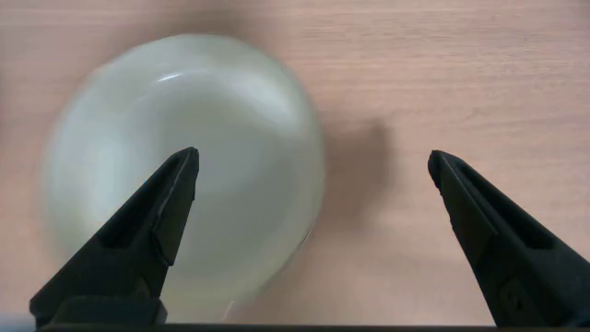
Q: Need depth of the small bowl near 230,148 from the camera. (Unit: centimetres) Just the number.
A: 18.6
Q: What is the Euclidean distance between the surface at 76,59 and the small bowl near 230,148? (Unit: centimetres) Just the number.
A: 13.9
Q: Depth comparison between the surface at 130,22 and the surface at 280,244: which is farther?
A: surface at 130,22
